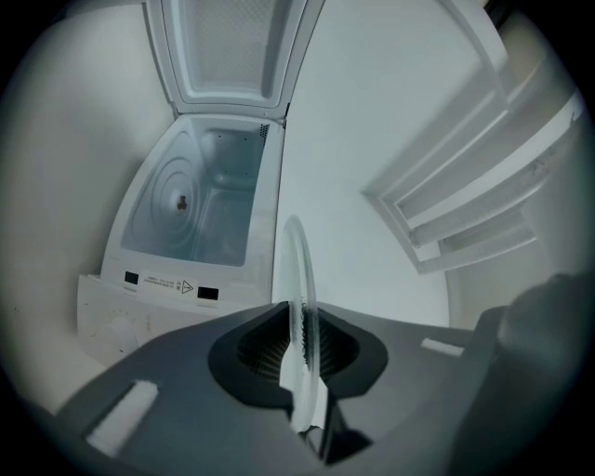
So how far away from us is the point at (190,154) in this picture? Answer: Around 24.7 centimeters.
Relative to the camera, is the point at (318,145) nearer than the point at (266,211)? True or false? Answer: False
the point at (257,272) or the point at (379,297) nearer to camera Answer: Going with the point at (257,272).
The point at (301,202) vs the point at (221,188): is the first one farther from the camera? True or false? Answer: True
Please determine how far apart the point at (379,297) and the point at (221,188) are. Answer: Somewhere around 81.2 centimeters.
